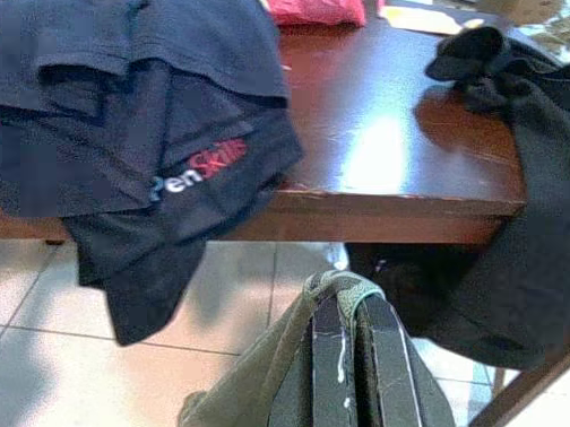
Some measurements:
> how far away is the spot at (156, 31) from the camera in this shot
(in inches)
~11.3 in
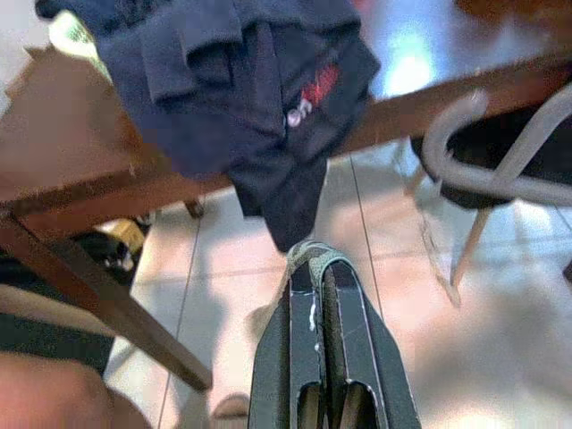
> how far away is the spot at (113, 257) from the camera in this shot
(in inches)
~40.2 in
